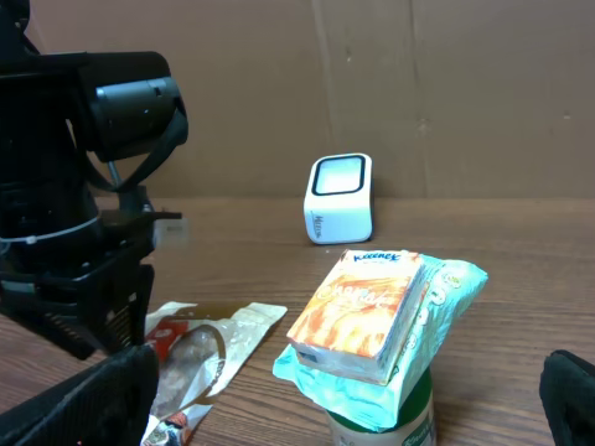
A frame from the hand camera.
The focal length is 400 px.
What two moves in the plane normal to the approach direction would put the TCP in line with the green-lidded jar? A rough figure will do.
The offset is 36 mm right and 121 mm down.

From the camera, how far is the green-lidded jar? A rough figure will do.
The depth is 220 mm.

